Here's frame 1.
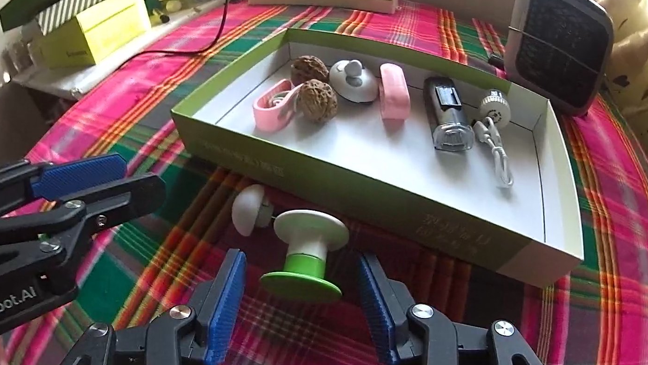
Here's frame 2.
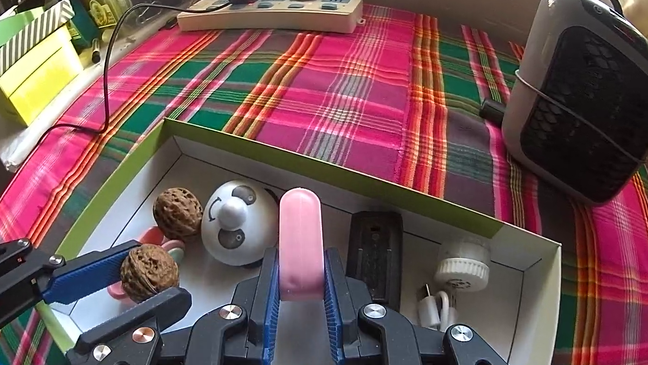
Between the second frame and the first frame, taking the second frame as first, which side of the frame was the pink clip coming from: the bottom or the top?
the bottom

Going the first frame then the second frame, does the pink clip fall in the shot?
yes

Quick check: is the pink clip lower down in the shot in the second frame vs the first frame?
yes

